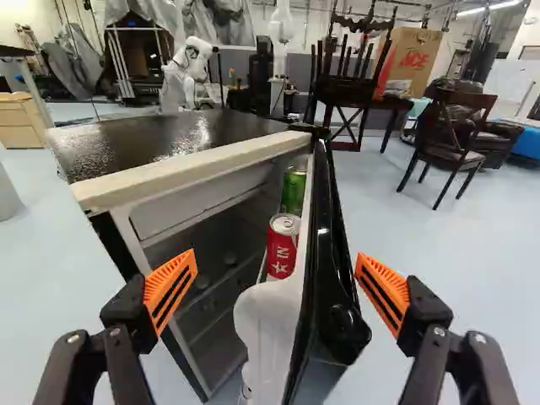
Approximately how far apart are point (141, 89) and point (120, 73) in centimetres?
48.3

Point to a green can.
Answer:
(292, 191)

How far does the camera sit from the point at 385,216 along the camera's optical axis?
163.3cm

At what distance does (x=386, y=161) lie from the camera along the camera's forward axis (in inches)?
107.22

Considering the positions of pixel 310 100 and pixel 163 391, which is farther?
pixel 310 100

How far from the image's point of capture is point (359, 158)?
277.7 cm

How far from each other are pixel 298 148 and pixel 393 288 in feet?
1.283

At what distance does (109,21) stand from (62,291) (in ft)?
16.618

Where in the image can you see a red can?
[282, 246]

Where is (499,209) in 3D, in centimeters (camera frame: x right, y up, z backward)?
(208.0, 1.0, -184.1)

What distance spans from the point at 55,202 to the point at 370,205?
254.3cm

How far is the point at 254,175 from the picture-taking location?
518 mm

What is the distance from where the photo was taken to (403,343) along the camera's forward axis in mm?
115

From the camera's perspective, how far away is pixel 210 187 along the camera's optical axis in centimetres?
41.9

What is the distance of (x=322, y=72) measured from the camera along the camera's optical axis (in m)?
2.110

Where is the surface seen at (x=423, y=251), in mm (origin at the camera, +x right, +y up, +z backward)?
(959, -272, -1320)

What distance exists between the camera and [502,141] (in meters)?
2.266

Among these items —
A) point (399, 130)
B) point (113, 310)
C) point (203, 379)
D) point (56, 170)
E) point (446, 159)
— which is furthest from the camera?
point (399, 130)

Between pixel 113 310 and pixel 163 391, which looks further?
pixel 163 391
